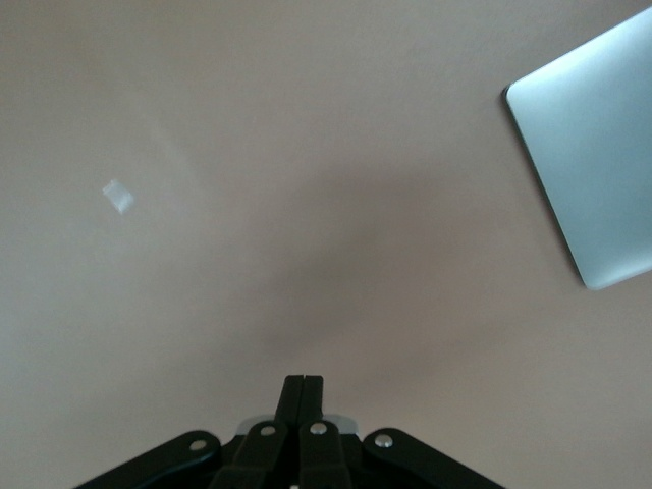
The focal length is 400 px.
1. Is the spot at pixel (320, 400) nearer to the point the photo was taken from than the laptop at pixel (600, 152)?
yep
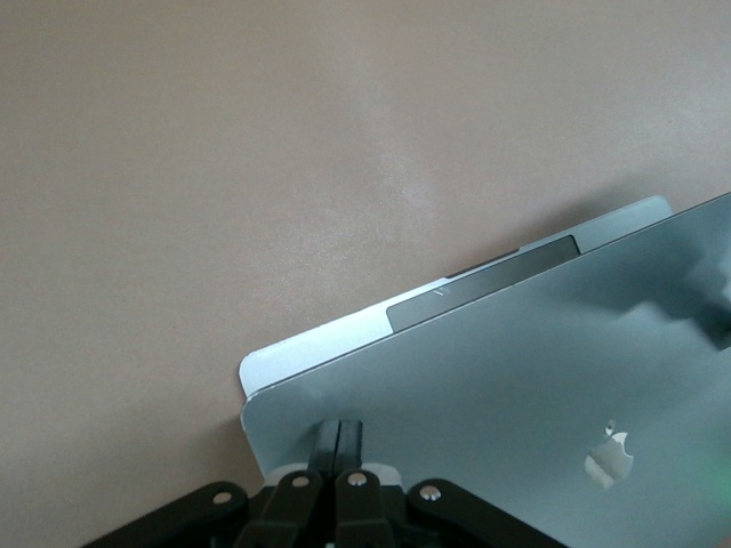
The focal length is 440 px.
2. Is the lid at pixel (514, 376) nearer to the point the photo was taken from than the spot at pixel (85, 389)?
yep
